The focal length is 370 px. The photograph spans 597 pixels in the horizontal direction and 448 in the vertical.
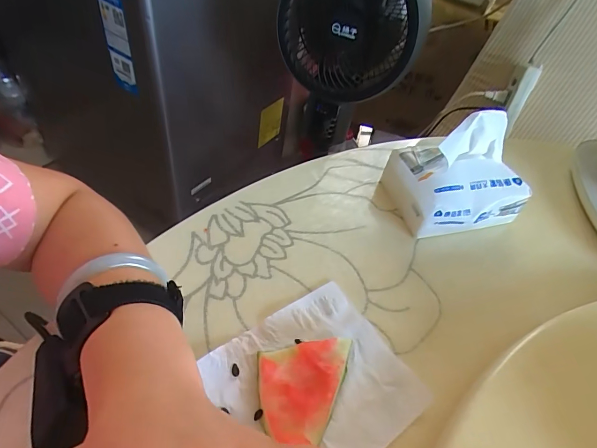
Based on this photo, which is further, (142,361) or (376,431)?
(376,431)

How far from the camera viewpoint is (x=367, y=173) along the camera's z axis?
1.448 ft

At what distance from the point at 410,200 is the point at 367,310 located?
0.13 meters

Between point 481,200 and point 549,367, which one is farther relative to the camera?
point 481,200

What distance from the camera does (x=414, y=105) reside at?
3.451 ft

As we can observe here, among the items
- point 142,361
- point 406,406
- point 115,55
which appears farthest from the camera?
point 115,55

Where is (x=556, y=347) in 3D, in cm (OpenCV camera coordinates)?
(20.6, 9.9, 29.5)

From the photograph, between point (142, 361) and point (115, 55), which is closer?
point (142, 361)

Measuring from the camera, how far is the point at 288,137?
1103 mm

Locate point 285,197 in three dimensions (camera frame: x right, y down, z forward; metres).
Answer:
(-0.014, -0.030, 0.406)

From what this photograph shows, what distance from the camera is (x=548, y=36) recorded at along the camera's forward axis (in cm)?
71.5

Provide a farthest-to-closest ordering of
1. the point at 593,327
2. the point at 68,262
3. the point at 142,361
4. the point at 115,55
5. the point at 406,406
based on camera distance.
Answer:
the point at 115,55, the point at 593,327, the point at 406,406, the point at 68,262, the point at 142,361

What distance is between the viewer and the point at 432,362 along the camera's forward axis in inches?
12.16

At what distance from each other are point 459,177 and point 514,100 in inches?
19.61

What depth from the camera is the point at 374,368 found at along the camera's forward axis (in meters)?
0.30

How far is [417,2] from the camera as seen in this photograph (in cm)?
53.1

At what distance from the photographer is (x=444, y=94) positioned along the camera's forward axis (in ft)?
3.36

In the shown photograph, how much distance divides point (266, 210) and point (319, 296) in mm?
113

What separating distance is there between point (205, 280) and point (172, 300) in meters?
0.10

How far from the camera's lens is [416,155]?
400mm

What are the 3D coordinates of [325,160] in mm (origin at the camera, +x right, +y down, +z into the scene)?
(33, -78, 449)

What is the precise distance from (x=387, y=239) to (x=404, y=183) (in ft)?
0.21

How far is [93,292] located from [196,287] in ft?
0.37
